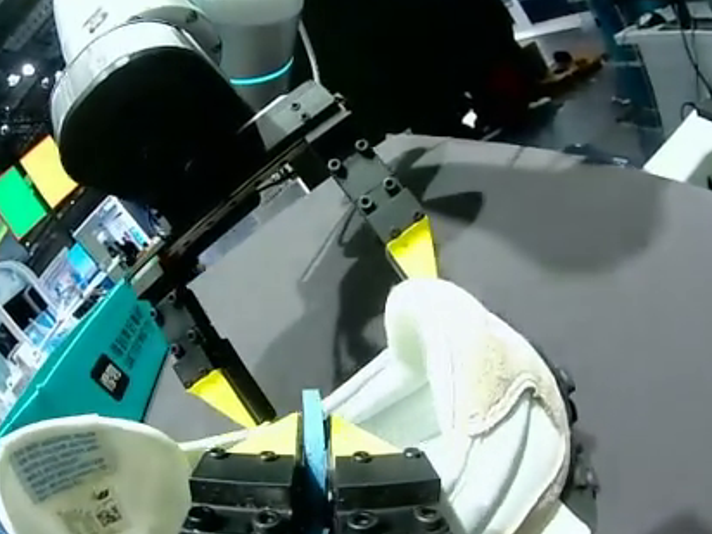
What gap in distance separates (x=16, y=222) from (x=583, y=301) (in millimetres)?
7274

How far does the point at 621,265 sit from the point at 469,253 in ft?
0.453

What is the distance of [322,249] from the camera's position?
51.9cm

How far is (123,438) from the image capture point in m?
0.090

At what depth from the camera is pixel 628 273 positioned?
0.184 meters

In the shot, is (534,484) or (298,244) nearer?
(534,484)

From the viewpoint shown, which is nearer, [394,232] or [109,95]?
[109,95]

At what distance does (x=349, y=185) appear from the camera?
0.482 ft

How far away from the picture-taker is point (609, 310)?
177 mm

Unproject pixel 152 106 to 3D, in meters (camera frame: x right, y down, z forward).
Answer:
(-0.070, -0.057, 0.105)

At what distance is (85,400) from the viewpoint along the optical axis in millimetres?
328

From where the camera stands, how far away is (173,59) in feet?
0.317

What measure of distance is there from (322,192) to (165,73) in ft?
2.361

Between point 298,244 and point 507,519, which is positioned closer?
point 507,519

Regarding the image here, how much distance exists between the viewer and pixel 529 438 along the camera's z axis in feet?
0.258

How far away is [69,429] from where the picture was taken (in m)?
0.076

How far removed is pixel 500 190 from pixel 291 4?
269 millimetres

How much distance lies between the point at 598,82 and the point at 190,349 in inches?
134.67

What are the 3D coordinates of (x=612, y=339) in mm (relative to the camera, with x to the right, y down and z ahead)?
(141, 37, 161)

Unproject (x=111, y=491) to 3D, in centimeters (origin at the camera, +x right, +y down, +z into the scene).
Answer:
(-8.4, 7.9, 8.9)

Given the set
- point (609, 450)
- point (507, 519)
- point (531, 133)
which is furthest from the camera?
point (531, 133)

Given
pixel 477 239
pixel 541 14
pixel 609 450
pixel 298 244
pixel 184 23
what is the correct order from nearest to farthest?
1. pixel 609 450
2. pixel 184 23
3. pixel 477 239
4. pixel 298 244
5. pixel 541 14

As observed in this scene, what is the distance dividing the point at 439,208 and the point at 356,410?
32.2 cm
